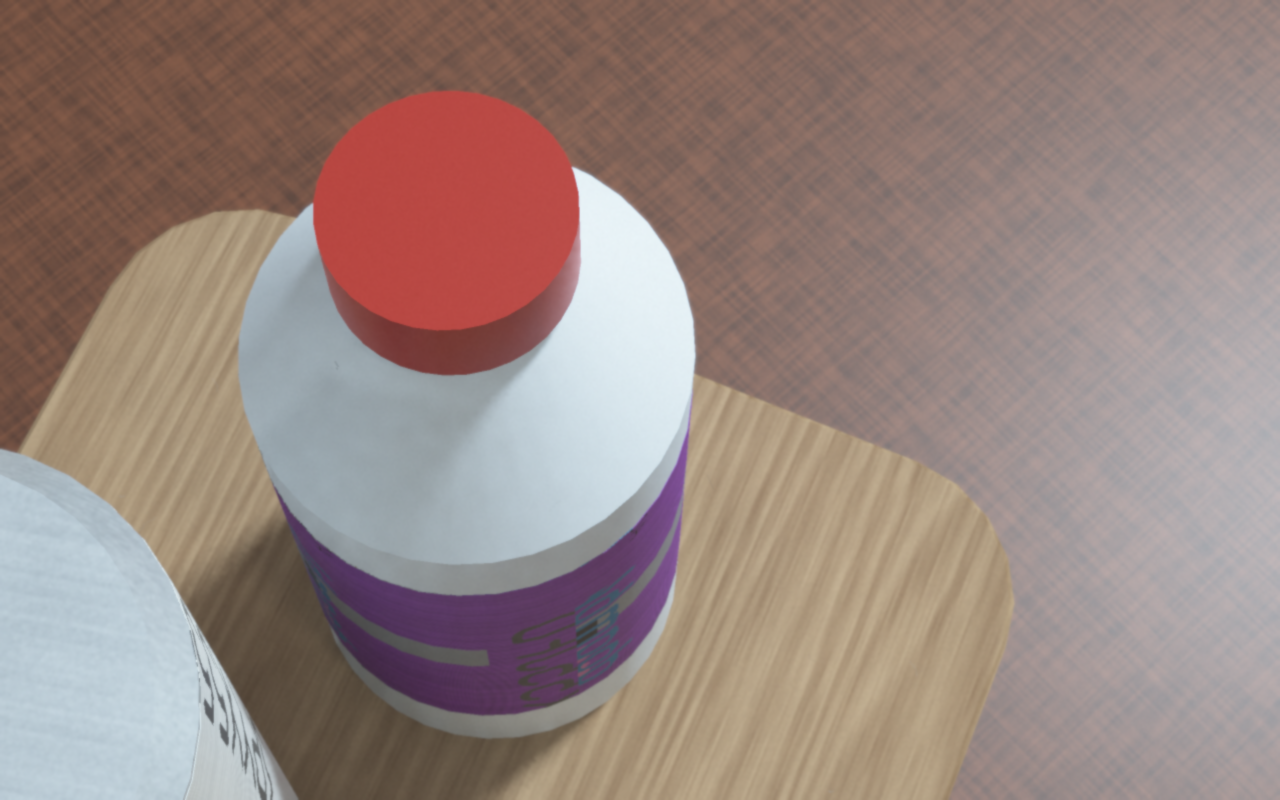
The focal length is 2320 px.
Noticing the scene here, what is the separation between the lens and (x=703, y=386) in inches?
15.49

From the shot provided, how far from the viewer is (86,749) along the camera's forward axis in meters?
0.245

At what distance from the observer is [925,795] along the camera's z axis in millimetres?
368

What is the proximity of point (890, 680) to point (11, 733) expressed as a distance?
0.168 m

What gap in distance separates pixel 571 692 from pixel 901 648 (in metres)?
0.057

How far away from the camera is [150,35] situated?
0.590 meters

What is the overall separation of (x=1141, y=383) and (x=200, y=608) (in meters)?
0.265

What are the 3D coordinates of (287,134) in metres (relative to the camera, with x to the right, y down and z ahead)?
(-0.088, -0.066, 0.580)

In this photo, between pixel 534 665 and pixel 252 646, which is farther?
pixel 252 646

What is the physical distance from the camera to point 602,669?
1.158ft

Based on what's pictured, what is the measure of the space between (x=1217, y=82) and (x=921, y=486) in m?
0.243

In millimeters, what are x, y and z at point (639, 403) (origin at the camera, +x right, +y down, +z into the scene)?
(0, 0, 287)

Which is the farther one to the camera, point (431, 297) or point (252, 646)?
point (252, 646)

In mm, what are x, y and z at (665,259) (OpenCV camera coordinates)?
(3, -18, 301)

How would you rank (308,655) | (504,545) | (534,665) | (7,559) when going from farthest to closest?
(308,655), (534,665), (504,545), (7,559)

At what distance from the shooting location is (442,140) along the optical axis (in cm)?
26.4

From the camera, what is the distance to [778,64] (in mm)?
589

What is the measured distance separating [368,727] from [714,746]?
55 mm

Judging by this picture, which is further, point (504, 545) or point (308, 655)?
point (308, 655)

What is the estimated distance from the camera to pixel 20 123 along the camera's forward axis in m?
0.580

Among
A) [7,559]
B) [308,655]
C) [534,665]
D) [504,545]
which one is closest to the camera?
[7,559]

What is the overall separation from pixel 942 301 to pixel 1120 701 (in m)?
0.106

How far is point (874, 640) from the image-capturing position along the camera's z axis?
37.7cm
